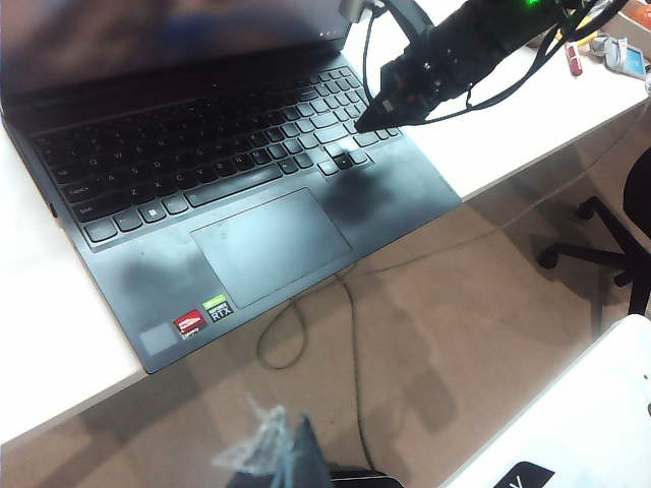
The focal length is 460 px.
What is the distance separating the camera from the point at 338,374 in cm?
116.5

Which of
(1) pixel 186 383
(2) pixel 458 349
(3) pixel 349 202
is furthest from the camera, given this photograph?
(2) pixel 458 349

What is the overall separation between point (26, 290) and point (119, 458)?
2.428 ft

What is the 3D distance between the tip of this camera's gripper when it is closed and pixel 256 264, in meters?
0.29

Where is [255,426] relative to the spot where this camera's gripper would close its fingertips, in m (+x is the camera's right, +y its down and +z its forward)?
(-0.166, 0.368, 0.941)

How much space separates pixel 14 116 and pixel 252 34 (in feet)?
0.72

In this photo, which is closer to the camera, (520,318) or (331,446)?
(331,446)

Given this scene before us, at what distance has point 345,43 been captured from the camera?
1.988 feet

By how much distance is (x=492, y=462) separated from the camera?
0.41 m

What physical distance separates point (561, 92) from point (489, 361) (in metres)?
0.85

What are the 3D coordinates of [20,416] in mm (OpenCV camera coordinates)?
(-193, 105, 284)

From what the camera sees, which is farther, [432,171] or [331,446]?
[331,446]

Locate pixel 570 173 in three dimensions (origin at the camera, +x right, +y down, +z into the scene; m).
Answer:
(1.015, -0.310, 1.998)

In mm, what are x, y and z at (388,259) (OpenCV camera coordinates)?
(164, 44, 1405)

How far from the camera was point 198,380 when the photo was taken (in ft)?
3.41

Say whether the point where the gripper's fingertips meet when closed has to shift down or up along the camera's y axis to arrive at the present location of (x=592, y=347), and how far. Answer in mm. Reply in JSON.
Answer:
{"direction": "down", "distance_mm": 79}

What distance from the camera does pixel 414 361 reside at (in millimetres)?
1264

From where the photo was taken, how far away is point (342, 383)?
1158mm

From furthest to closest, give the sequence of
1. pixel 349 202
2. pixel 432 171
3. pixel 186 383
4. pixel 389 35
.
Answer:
pixel 186 383, pixel 389 35, pixel 432 171, pixel 349 202

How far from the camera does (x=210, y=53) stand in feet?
1.44

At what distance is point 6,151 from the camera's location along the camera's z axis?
36.7cm

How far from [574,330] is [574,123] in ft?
3.41

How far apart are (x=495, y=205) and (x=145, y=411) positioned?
1335 mm

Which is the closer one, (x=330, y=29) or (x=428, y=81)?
(x=428, y=81)

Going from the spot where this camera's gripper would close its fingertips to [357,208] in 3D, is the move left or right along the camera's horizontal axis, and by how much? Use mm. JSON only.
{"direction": "right", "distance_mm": 32}

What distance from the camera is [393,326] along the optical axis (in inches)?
50.95

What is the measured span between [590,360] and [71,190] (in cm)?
53.3
